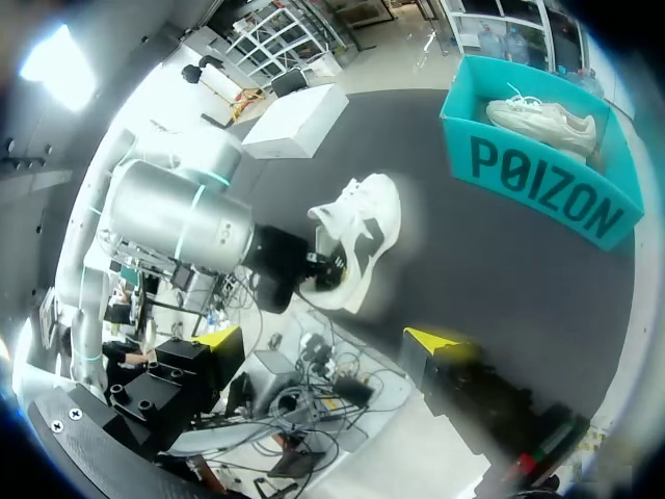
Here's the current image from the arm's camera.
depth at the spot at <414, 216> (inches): 15.9
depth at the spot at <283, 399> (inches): 38.9
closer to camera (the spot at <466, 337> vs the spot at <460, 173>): spot at <466, 337>
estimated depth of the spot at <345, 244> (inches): 13.8
